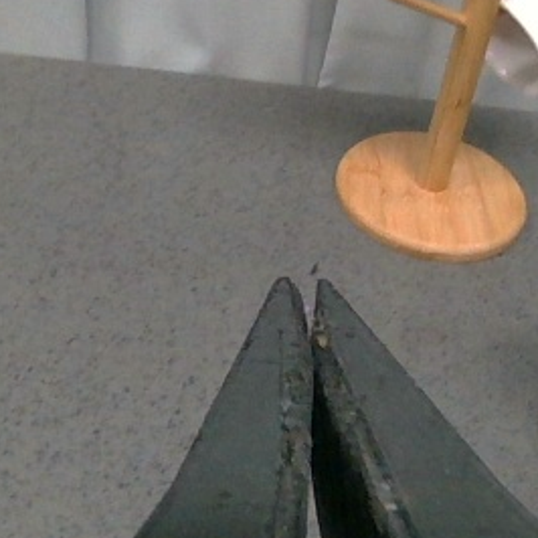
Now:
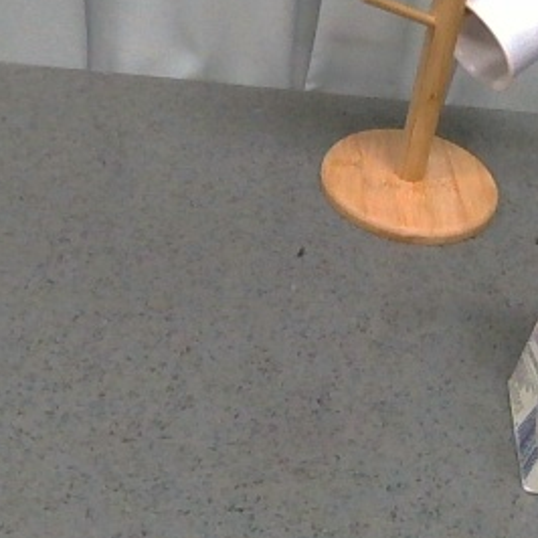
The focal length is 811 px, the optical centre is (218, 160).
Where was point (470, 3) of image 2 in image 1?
[504, 1]
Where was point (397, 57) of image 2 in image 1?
[418, 54]
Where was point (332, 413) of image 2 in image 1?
hidden
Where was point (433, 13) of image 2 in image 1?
[465, 12]
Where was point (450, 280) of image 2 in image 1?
[475, 302]
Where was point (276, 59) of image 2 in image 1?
[288, 54]
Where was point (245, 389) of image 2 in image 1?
hidden
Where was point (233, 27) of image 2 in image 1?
[243, 19]
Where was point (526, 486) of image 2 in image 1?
out of view
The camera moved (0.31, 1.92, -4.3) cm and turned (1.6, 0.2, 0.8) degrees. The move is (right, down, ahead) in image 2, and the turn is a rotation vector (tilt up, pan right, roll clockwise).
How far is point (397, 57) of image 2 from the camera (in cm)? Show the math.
In image 1: (418, 54)
Lens distortion: small
With the camera's turn undone = (418, 54) rotated by (-1.6, -0.2, -0.8) degrees = (413, 74)
Shift in y = 74 - 57 = 17 px
Pixels from centre = 74 - 160 = -86 px
Depth = (focal length × move down - pixels from centre × move ahead) / shift = (811 × 1.92 - (-86) × (-4.3)) / 17 = (1557.12 - 369.8) / 17 = 1187.32 / 17 = 69.8 cm
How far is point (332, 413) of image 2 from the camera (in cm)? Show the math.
In image 1: hidden, so can't triangulate
Estimated depth ≈ 43.5 cm
